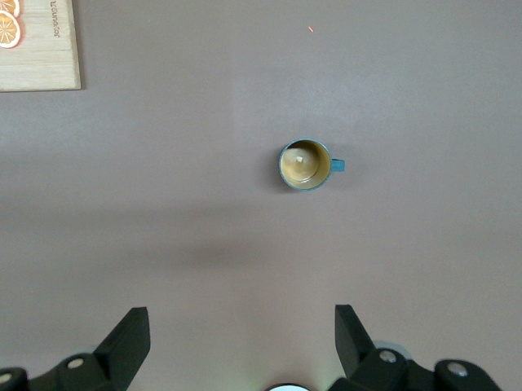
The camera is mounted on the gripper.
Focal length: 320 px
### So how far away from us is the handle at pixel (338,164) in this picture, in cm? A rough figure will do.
About 56 centimeters

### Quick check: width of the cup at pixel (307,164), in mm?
About 94 millimeters

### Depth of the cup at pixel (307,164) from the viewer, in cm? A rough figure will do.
About 58 centimeters

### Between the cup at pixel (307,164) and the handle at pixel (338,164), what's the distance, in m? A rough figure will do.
About 0.06 meters

